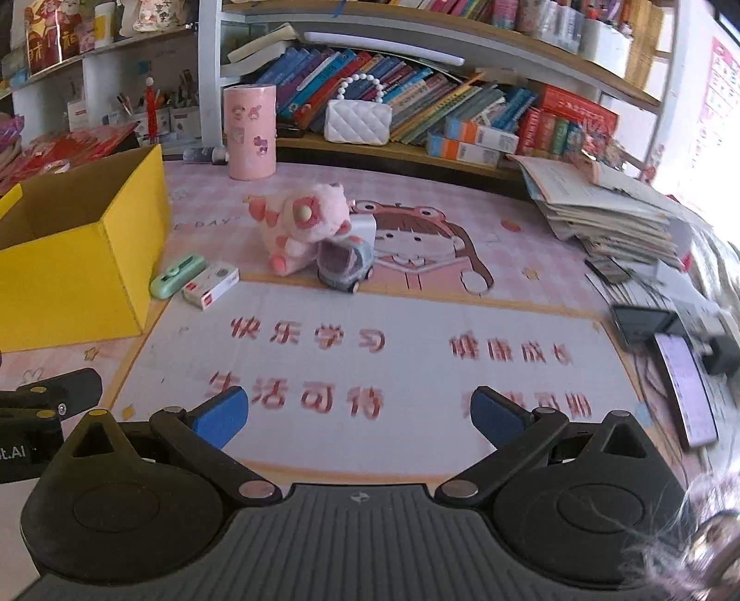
Question: Depth-wise, the little grey car at x=345, y=271 or the spot at pixel x=311, y=15: which comes first?
Answer: The little grey car at x=345, y=271

Question: For this image, determine the depth of the spot at pixel x=133, y=195. (in millimetres)
Answer: 262 mm

Question: If I drew a straight line from the small white box at x=212, y=285 to the pink plush at x=301, y=227, how long would it be? (in millimetres)
Answer: 104 mm

Question: Tell me the distance from the viewpoint to the green case at x=178, y=276. (in millimetres)
Answer: 319 mm

Question: i need the depth for the pink plush at x=301, y=227
(in millimetres)
Answer: 304 mm

Question: the depth at the small white box at x=212, y=285? (in millimetres)
Answer: 315 mm

Question: Checking: how far is the little grey car at x=345, y=271 from the spot at pixel x=133, y=195? (in millimetres)
Answer: 218 mm

